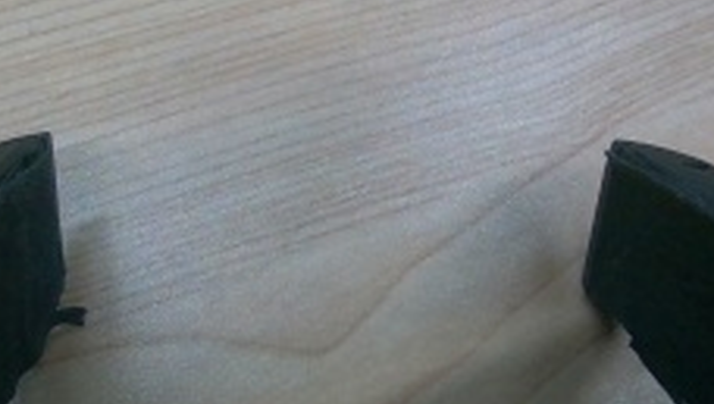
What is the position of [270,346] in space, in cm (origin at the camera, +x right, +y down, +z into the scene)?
(-1.3, 2.0, 9.8)

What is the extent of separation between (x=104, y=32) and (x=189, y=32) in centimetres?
1.5

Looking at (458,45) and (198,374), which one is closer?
(198,374)

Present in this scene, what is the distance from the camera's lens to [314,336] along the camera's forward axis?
0.099m

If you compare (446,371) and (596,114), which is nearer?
(446,371)

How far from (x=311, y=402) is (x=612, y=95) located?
7.4 centimetres

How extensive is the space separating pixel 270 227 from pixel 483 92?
0.045 metres

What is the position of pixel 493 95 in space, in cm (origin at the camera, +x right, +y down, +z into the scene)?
(2.3, -1.9, 12.1)

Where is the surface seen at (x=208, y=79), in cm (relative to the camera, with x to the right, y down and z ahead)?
(-2.6, -2.1, 11.6)

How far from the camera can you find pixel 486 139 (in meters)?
0.117

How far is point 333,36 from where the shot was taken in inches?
4.81

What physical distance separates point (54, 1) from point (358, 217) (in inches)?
2.74

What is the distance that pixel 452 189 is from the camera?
113mm

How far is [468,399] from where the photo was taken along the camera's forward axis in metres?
0.098

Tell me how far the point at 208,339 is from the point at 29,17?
0.069 metres

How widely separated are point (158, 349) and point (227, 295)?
0.012 metres

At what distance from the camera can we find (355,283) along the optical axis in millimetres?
103

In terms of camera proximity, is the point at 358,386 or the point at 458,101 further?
the point at 458,101

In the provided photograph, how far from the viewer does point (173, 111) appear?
0.113 m

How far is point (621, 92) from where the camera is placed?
124 mm

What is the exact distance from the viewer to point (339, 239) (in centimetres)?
10.6
